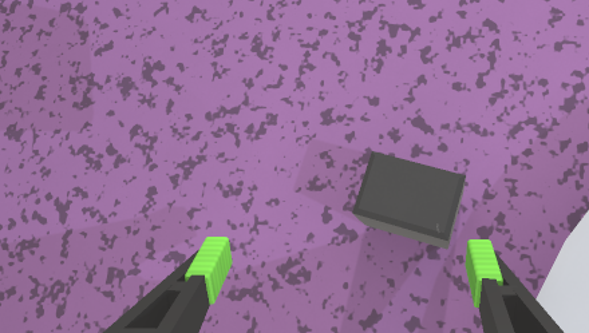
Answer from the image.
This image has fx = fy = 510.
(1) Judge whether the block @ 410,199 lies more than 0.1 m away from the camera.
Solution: Yep.
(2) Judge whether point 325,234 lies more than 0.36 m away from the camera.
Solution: Nope.
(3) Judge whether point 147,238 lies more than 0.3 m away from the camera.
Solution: Nope.
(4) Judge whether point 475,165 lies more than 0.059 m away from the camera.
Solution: Yep.
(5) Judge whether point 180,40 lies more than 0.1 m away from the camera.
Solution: Yep.
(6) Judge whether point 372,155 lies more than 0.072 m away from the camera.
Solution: Yep.
